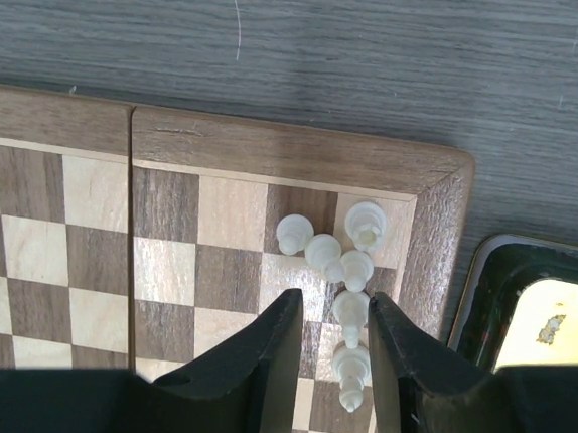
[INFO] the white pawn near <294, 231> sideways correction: 1.6 cm left
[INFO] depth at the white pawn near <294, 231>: 18.4 cm
